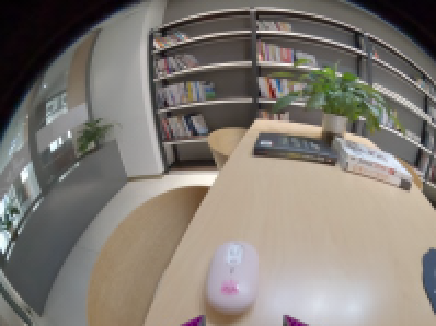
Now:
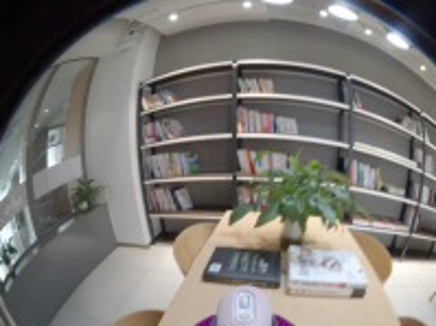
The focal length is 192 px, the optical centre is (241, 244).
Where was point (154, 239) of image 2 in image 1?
[167, 168]
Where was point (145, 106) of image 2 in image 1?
[157, 45]
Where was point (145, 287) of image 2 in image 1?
hidden
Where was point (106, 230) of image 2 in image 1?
[116, 166]
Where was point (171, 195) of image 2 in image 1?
[187, 122]
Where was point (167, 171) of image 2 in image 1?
[182, 99]
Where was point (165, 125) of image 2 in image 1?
[178, 59]
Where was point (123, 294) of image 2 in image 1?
hidden
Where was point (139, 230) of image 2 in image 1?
[151, 160]
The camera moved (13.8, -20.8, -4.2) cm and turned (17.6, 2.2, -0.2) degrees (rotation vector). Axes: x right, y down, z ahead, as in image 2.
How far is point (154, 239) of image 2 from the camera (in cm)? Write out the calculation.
In image 1: (167, 168)
Lens distortion: too large to triangulate
Depth by eye ~ 239.6 cm
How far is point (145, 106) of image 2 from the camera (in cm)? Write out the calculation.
In image 1: (157, 45)
Lens distortion: too large to triangulate
Depth by eye ~ 150.8 cm
